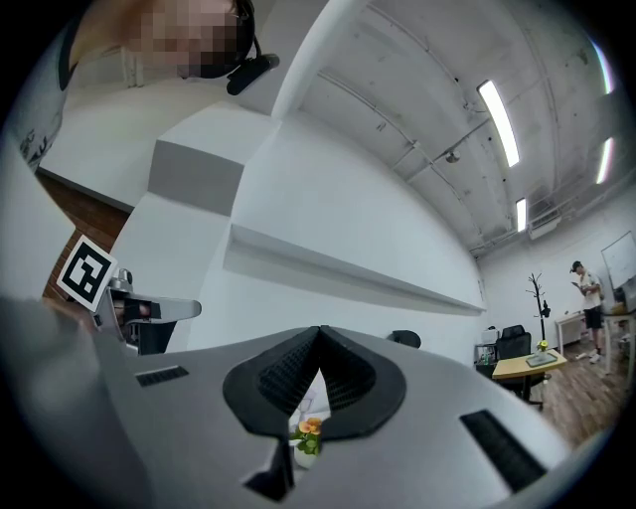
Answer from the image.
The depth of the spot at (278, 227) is twenty-five inches.
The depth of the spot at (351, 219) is thirty-six inches.
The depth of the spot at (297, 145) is thirty-eight inches.
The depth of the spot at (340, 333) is four inches.
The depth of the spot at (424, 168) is sixty-four inches.
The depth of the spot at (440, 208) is eighty-nine inches.
